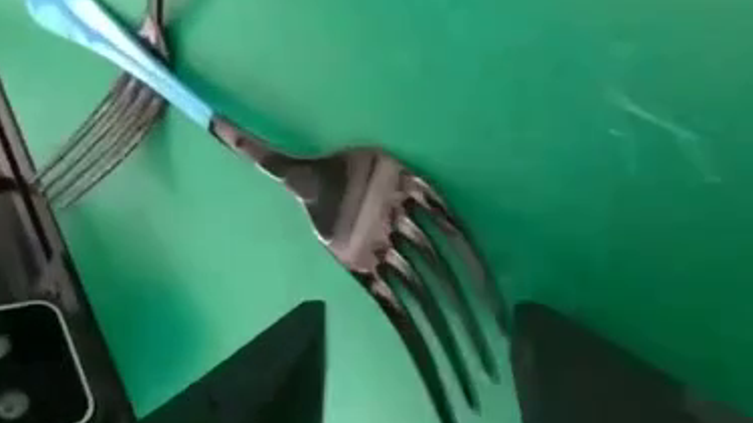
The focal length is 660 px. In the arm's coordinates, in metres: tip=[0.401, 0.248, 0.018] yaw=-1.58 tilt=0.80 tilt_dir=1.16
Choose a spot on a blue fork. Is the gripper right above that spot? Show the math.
Blue fork: at (313, 186)
Where the gripper would land: (452, 323)
Gap right in the picture ≈ -0.031 m
Gap up in the picture ≈ 0.024 m
Picture right, in the arm's axes = (cos(yaw), sin(yaw)) = (cos(-1.58), sin(-1.58)) = (-0.009, -1.000)
Picture up, in the arm's axes = (-sin(yaw), cos(yaw)) = (1.000, -0.009)
Move = gap right × picture right + gap up × picture up = -0.031 × (-0.009, -1.000) + 0.024 × (1.000, -0.009) = (0.024, 0.031) m
New position = tip + move = (0.401, 0.248) + (0.024, 0.031) = (0.425, 0.279) m
Distance to move = √(0.024² + 0.031²) = 0.039 m
Lined up (within 0.02 m)? 0.039 ≥ 0.02, so no
